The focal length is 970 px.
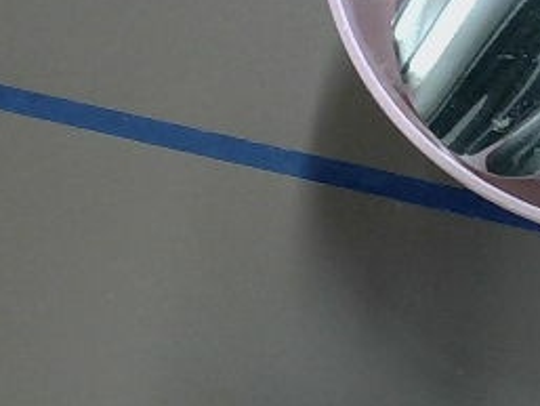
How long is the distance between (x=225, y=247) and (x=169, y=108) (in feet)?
0.198

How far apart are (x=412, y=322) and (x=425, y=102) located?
0.299 ft

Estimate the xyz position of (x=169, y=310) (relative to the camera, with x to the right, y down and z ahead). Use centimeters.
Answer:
(-3.8, 4.1, 37.6)

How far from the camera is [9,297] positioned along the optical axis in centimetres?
38.9

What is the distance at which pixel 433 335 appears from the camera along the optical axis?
355mm

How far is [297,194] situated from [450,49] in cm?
9.6

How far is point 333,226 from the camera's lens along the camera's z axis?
37.0 cm

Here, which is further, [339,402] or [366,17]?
[339,402]

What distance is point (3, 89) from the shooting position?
15.96 inches

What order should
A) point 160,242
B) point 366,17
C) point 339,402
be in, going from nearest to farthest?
point 366,17, point 339,402, point 160,242

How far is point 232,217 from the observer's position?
0.378 m

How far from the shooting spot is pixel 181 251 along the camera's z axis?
0.380 meters

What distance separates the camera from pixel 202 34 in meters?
0.394

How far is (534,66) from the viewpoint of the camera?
0.981 feet

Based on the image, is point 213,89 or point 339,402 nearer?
point 339,402

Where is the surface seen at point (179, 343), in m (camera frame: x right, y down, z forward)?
(-0.034, 0.053, 0.373)

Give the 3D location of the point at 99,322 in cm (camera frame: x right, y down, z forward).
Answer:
(-6.4, 4.6, 38.1)

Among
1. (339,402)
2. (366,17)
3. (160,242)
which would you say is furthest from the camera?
(160,242)

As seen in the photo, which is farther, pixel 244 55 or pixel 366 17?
pixel 244 55

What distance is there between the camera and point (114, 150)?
39.2cm

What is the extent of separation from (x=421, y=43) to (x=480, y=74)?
0.84 inches

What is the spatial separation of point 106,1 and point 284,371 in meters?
0.165

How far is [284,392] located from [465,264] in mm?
83
